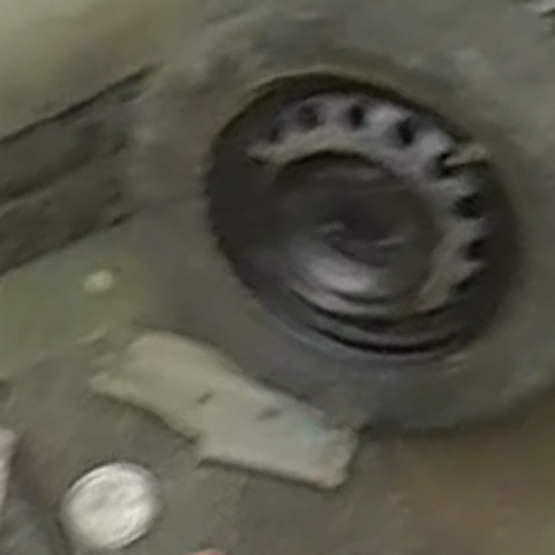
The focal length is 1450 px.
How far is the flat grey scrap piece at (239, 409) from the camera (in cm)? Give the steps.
Endpoints: (116, 352), (343, 484)
Actual size ≈ 31.7 cm
Size in pixels = √((343 - 116)² + (484 - 352)²) = 263 px
Depth = focal length · actual size / size in pixels = 1450 · 31.7 / 263 = 174.8 cm
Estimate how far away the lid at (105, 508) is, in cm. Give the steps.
Endpoints: (62, 506), (160, 506)
Actual size ≈ 11.6 cm
Size in pixels = 160 - 62 = 98 px
Depth = focal length · actual size / size in pixels = 1450 · 11.6 / 98 = 171.6 cm
